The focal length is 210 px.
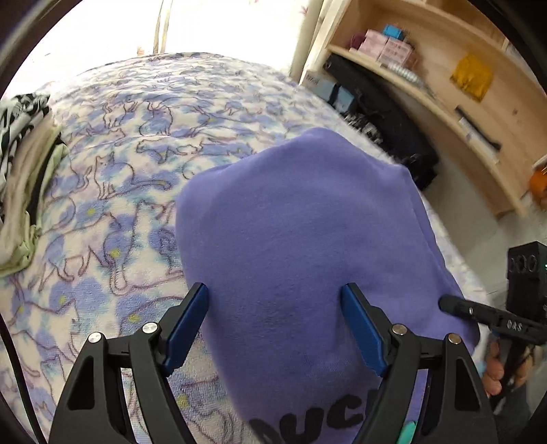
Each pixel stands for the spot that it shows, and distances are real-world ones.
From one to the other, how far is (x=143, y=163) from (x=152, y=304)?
21.0cm

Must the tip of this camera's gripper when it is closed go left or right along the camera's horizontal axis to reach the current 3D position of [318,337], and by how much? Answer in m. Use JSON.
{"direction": "right", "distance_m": 0.026}

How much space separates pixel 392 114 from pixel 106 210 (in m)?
1.01

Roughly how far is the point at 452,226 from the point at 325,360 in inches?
45.50

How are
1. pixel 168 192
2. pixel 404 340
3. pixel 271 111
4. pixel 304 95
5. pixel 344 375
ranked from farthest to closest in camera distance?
pixel 304 95 > pixel 271 111 > pixel 168 192 > pixel 344 375 > pixel 404 340

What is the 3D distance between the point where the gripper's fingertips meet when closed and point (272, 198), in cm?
5.7

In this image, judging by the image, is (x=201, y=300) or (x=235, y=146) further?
(x=235, y=146)

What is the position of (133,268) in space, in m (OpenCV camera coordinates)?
(-0.146, 0.039, 0.185)

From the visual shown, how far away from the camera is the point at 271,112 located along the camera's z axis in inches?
17.99

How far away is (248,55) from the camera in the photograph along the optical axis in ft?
2.81

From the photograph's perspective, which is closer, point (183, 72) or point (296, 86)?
point (183, 72)

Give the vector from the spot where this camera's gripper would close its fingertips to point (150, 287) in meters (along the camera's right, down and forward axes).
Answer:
(-0.122, 0.022, 0.051)

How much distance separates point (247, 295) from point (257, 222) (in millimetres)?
44

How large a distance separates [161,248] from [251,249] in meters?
0.14

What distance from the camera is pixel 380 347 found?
0.06 meters

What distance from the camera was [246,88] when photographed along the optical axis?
19.88 inches

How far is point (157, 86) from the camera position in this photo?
39.8 cm

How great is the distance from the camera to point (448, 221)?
2.679 ft

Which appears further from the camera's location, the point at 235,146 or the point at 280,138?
the point at 280,138

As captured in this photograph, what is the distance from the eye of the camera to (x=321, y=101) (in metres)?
0.60

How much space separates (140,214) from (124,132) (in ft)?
0.68

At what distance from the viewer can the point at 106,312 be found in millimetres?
148

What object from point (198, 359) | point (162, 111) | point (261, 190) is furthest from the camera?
point (162, 111)

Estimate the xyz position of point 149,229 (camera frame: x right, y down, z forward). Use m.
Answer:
(-0.142, -0.002, 0.215)

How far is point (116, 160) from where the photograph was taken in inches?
9.77

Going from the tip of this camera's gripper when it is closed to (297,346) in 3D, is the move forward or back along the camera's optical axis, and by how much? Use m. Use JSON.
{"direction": "back", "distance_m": 0.029}

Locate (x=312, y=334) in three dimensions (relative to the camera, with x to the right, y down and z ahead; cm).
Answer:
(2.2, 5.6, 10.4)
